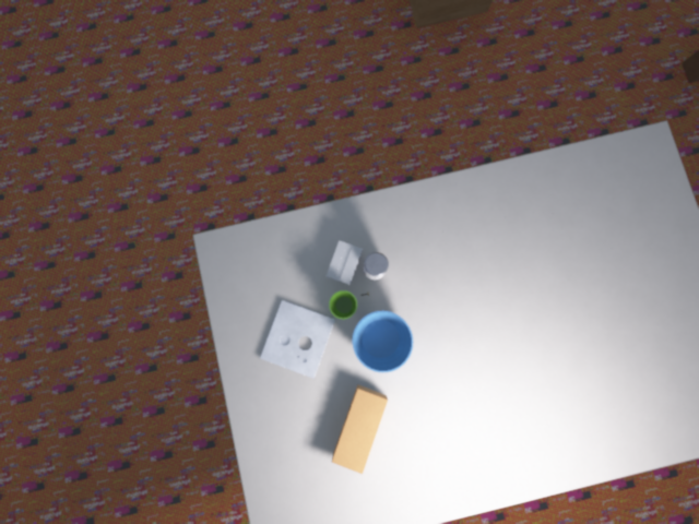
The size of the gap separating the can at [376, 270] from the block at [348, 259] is 2 cm.
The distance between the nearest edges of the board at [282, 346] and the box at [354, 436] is 12 cm.
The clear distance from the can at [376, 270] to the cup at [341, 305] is 7 cm.
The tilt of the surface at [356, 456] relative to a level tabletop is 0 degrees.
